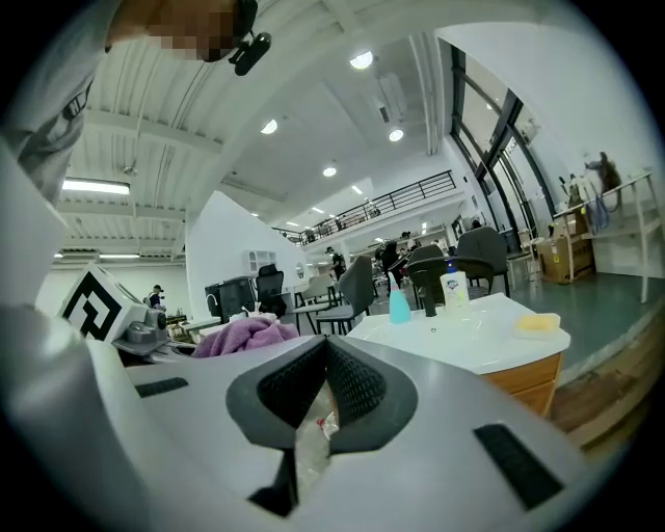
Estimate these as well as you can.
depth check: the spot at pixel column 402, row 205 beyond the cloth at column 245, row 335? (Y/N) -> Y.
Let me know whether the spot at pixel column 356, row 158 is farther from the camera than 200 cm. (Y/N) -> Y.
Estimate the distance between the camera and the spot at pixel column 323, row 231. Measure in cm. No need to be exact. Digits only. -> 710
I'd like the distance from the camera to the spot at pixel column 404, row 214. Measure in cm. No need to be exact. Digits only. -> 538
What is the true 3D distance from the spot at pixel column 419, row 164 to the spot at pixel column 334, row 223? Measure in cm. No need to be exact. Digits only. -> 430
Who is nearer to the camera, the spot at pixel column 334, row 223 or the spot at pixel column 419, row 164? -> spot at pixel column 419, row 164
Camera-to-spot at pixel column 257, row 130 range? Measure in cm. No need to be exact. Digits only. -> 129
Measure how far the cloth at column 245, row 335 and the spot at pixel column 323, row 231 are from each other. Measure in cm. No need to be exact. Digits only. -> 712
